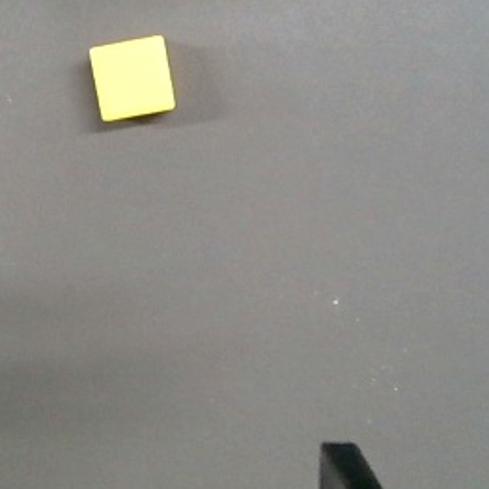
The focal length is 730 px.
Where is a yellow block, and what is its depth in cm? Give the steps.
Position in the image: (129, 69)
Edges: (126, 41), (140, 114)
Size in the image = sqrt((140 - 126)**2 + (114 - 41)**2) = 74 px
Actual size ~ 4.9 cm
Depth = focal length * actual size / size in the image = 730 * 4.9 / 74 = 48.3 cm
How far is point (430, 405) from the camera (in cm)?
56.7
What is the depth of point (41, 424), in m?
0.583
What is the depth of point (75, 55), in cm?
53.1
